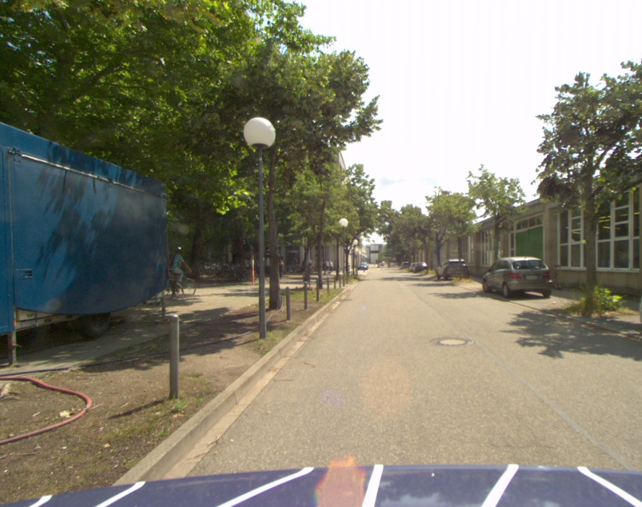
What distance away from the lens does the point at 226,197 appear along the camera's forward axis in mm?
12269

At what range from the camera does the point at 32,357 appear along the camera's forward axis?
684cm

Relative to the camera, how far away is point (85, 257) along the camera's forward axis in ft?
22.2

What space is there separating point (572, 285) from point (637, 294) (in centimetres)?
482

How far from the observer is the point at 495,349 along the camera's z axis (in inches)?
272

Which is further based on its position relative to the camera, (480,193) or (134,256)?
(480,193)

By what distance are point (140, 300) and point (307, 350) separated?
3337 millimetres

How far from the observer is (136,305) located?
8.03 meters

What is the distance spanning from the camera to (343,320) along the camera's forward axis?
11.1 metres

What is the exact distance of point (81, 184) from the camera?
6747mm

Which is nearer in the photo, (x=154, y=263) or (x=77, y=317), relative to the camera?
(x=77, y=317)

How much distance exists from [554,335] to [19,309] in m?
9.28

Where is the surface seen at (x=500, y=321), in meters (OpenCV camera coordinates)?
(4.93, 1.85, 10.11)

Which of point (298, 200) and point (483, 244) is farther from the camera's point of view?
point (483, 244)

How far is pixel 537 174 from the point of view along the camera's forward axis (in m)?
11.8

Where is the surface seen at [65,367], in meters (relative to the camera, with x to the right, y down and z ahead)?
(-3.43, 1.59, 6.05)

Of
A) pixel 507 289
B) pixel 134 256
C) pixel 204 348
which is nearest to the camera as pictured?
pixel 204 348

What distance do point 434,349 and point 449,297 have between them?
1070 centimetres

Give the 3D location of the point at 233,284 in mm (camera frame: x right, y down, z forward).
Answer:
(-4920, 1918, 24669)

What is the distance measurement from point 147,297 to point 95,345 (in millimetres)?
1377

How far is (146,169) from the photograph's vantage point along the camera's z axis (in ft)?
37.3

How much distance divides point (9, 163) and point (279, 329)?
5238mm

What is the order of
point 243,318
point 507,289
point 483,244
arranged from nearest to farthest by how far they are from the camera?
point 243,318
point 507,289
point 483,244
